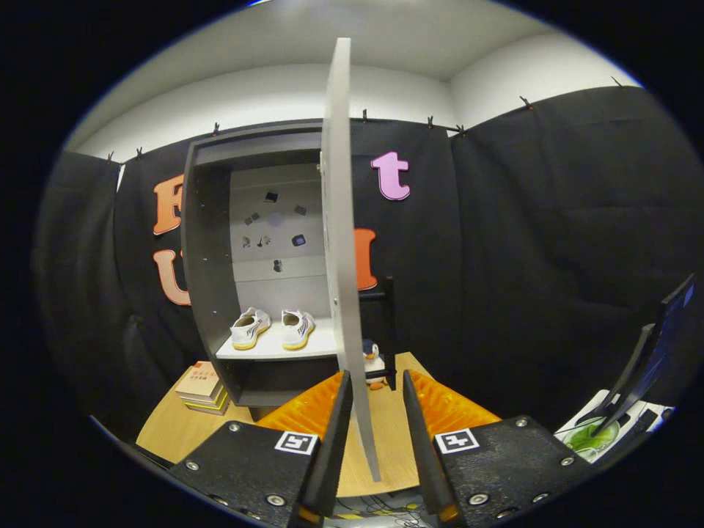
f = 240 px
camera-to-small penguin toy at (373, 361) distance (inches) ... 30.6
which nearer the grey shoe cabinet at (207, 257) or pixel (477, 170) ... grey shoe cabinet at (207, 257)
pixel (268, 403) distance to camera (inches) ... 21.1
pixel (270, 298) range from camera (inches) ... 31.2
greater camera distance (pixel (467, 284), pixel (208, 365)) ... pixel (467, 284)
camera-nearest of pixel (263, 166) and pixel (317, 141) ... pixel (317, 141)
